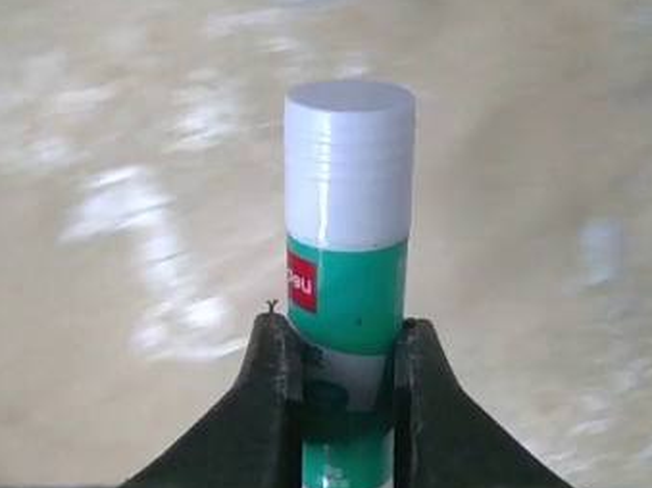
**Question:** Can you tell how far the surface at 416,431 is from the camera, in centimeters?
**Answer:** 9.7 cm

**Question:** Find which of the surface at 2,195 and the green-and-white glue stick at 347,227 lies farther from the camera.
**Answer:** The surface at 2,195

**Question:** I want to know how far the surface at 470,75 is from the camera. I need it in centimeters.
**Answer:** 18.7 cm

